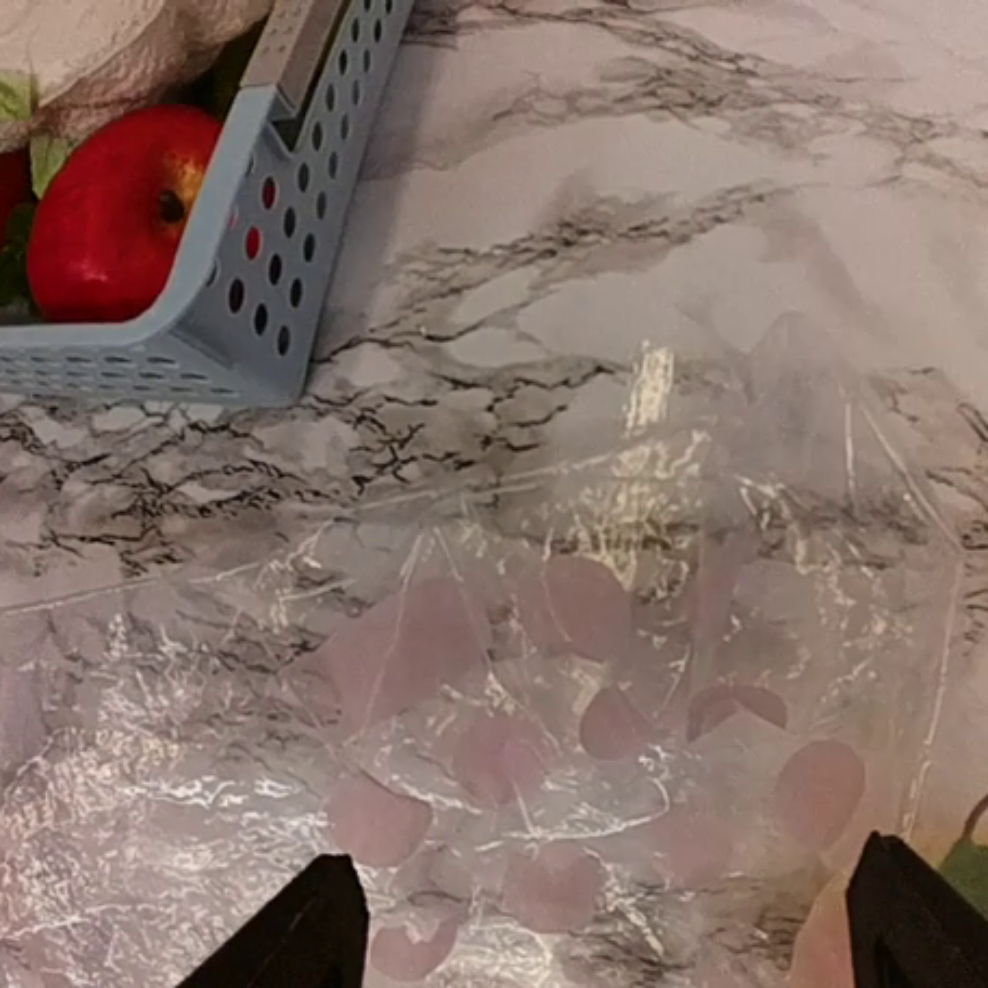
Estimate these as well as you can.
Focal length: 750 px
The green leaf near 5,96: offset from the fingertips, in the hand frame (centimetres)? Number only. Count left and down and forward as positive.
(15.6, -12.7, 10.6)
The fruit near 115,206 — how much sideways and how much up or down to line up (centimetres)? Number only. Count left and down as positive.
(12.1, -9.0)
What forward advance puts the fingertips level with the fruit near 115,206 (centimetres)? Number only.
10.8
